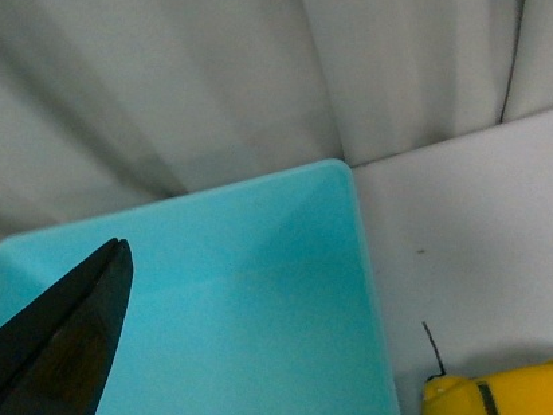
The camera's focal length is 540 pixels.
how should the end effector move to reach the turquoise bin at [253, 343], relative to itself
Report lengths in centimeters.
Answer: 3.3 centimetres to the left, then 23.9 centimetres down, then 16.6 centimetres forward
